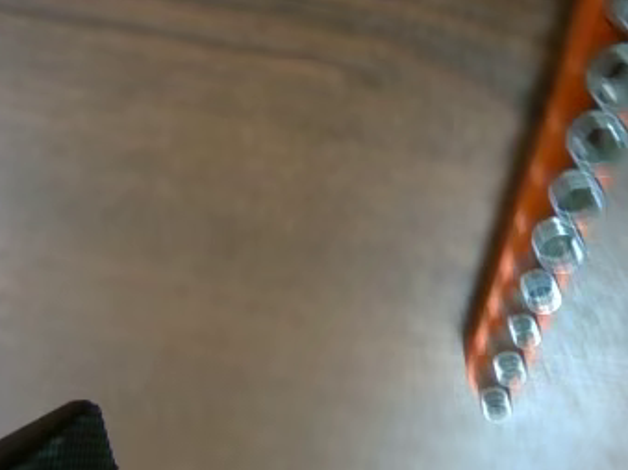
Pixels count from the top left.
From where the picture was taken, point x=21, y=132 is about 17 cm away.
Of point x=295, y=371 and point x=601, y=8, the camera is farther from point x=295, y=371.
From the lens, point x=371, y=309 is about 18 cm away.
